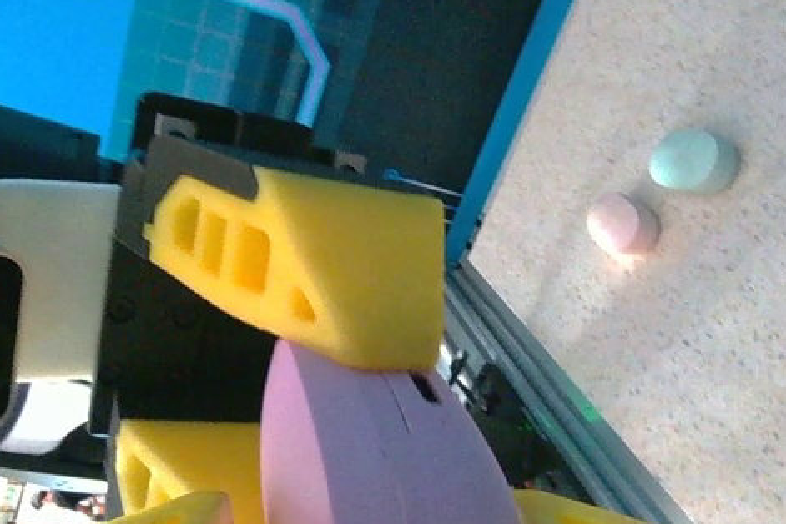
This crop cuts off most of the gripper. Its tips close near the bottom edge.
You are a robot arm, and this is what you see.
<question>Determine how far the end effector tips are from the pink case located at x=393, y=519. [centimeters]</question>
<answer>2.2</answer>
